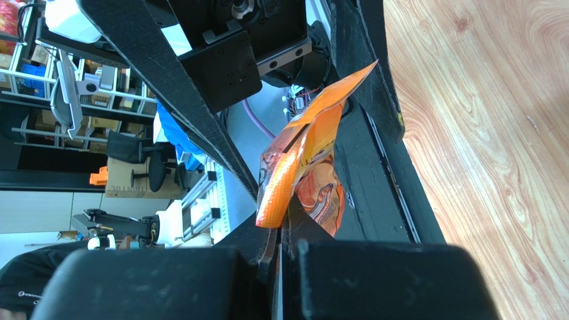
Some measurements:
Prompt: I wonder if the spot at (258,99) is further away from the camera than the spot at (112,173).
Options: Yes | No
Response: No

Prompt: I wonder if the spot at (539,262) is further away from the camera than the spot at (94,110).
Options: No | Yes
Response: No

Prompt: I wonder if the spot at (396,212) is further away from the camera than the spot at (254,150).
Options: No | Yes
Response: No

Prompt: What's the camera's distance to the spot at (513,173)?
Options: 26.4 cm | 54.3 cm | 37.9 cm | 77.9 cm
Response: 26.4 cm

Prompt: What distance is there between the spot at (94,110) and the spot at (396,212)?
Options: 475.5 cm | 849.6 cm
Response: 475.5 cm

